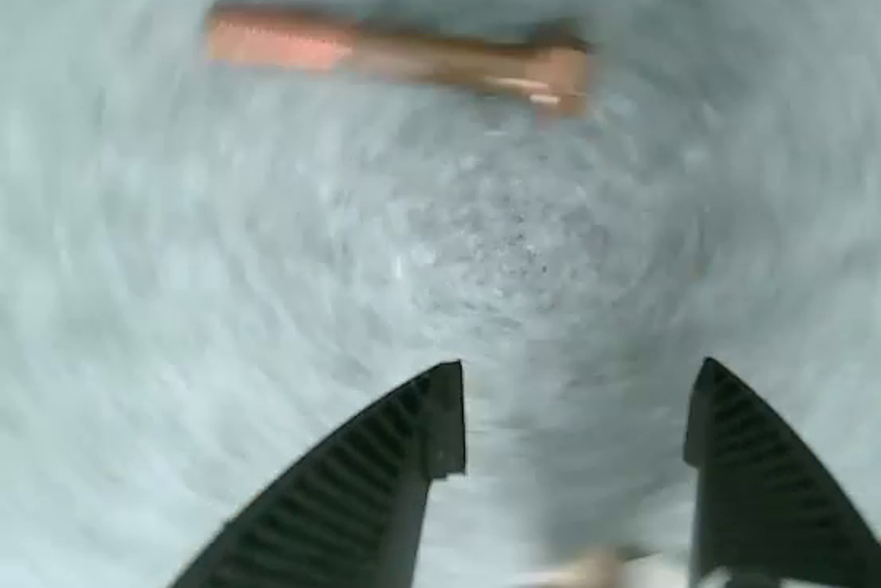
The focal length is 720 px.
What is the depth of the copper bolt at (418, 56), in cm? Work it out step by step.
Actual size ≈ 7.7 cm
Opposite edges: (207, 24), (585, 82)
Size in the image = sqrt((585 - 207)^2 + (82 - 24)^2) = 382 px
Distance = focal length * actual size / size in the image = 720 * 7.7 / 382 = 14.5 cm
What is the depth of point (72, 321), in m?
0.18
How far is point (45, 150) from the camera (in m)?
0.16
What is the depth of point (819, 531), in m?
0.09
